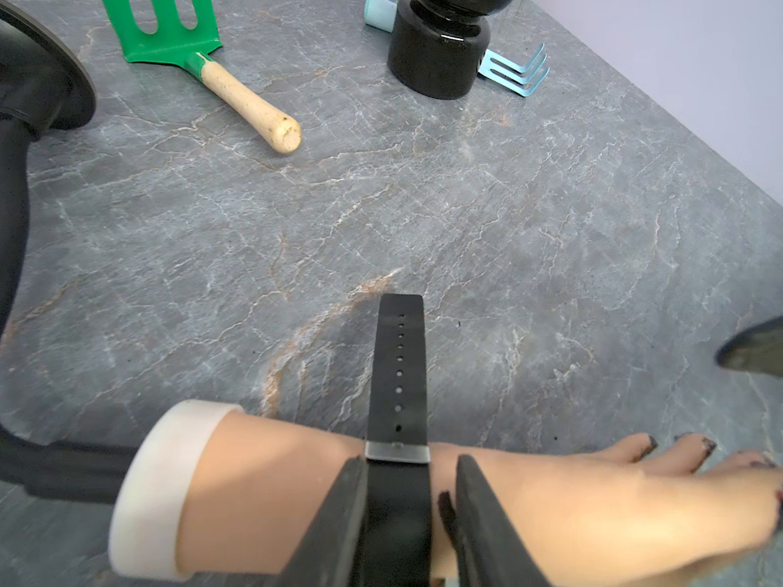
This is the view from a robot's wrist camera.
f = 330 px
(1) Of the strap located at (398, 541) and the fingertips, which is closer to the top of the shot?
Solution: The fingertips are closer to the top edge than the strap located at (398, 541).
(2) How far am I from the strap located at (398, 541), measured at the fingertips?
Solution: Looks like 0.8 in.
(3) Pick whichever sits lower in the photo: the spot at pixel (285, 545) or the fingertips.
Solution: The spot at pixel (285, 545) is lower in the photo.
